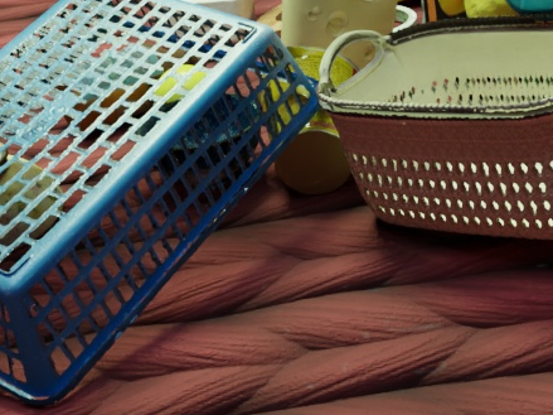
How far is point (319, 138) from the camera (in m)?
0.973
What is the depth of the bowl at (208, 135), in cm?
103.8
